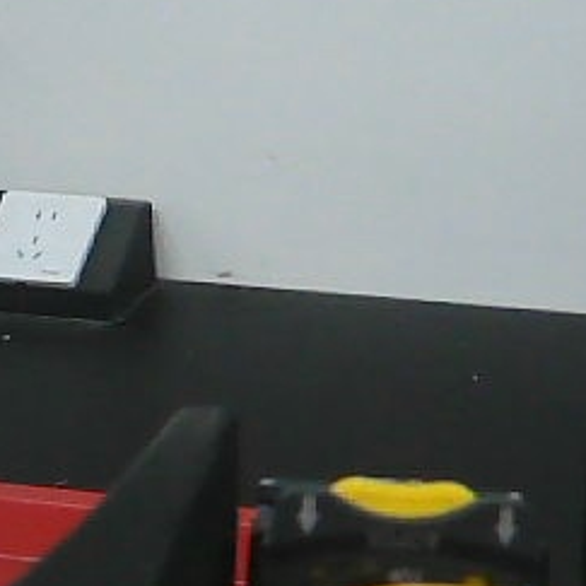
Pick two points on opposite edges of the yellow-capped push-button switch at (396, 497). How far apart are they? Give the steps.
Physical span ≈ 1.3 cm
Edges: (333, 494), (470, 501)
Span in the image = √((470 − 333)² + (501 − 494)²) = 137 px
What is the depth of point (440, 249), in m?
0.950
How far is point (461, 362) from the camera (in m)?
0.855
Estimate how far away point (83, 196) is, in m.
0.968
